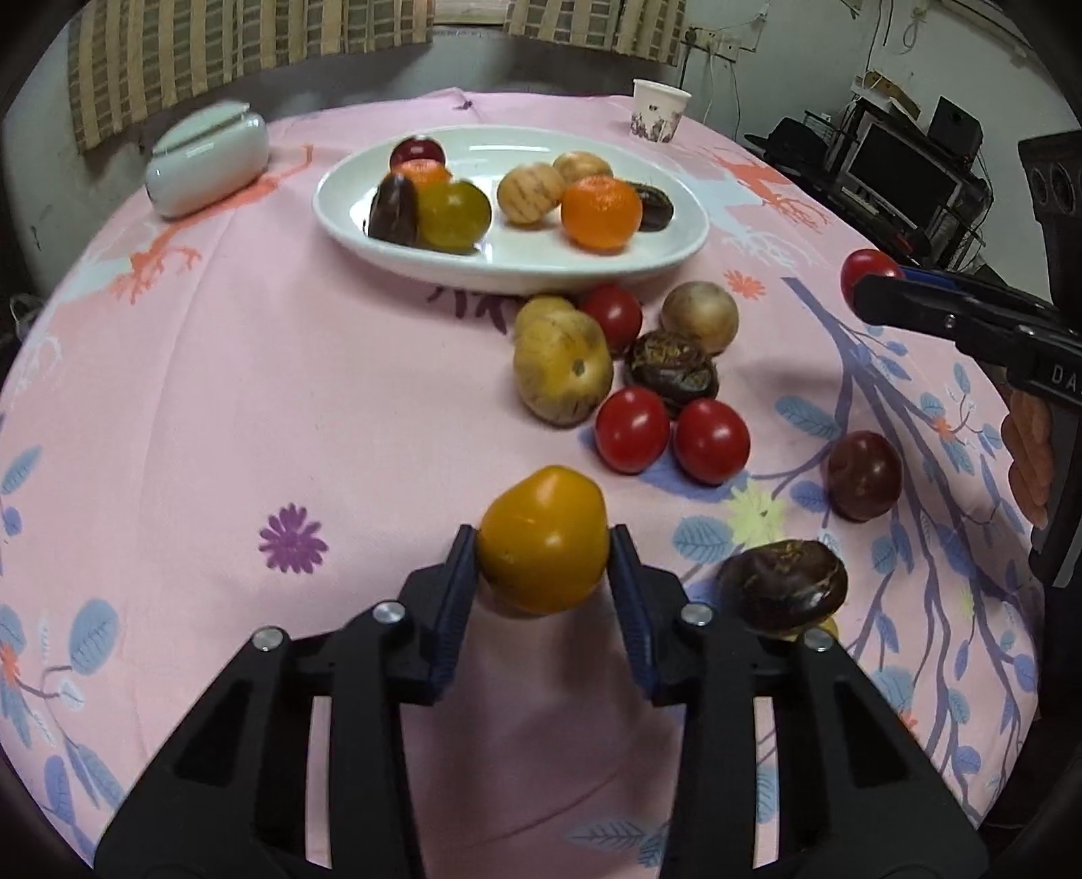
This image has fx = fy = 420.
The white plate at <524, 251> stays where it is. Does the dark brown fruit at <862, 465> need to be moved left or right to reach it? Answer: Left
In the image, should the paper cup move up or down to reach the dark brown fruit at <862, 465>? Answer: Down
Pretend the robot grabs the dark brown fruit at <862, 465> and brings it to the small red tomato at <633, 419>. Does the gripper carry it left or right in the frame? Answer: Left
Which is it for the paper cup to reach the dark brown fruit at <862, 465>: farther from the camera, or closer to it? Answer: Closer
